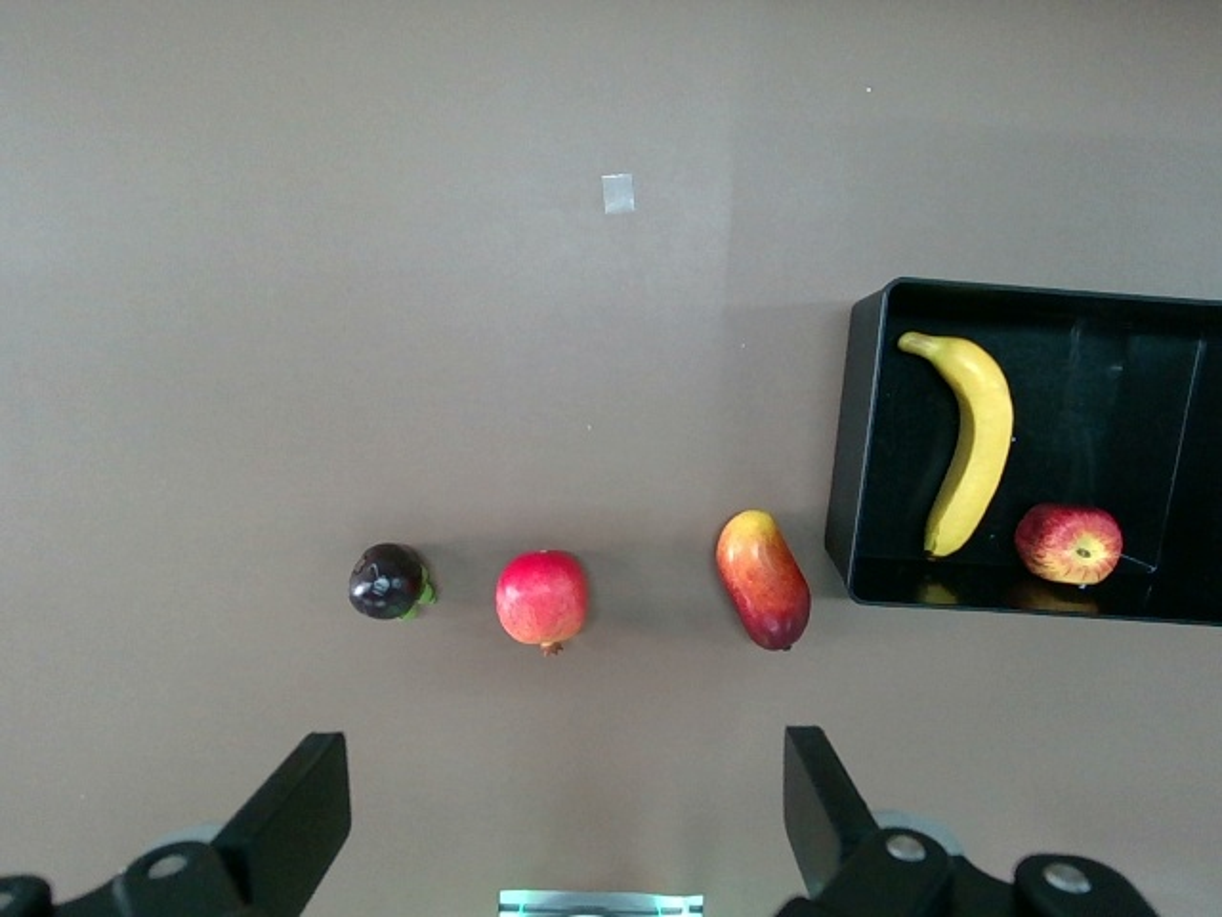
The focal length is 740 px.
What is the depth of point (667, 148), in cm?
59.4
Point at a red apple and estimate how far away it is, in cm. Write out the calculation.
Location: (1066, 543)
Edges: (1064, 583), (1071, 505)
Size in pixels = sqrt((1071 - 1064)**2 + (583 - 505)**2) = 78 px
True size ~ 6.3 cm
Distance = focal length * true size / size in pixels = 740 * 6.3 / 78 = 59.8 cm
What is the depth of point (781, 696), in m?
0.676
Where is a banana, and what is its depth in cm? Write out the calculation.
Location: (961, 362)
Edges: (950, 337), (975, 529)
Size in pixels = sqrt((975 - 950)**2 + (529 - 337)**2) = 194 px
True size ~ 15.9 cm
Distance = focal length * true size / size in pixels = 740 * 15.9 / 194 = 60.6 cm
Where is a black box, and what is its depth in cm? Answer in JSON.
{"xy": [1114, 377], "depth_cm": 62.6}
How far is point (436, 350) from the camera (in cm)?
62.0
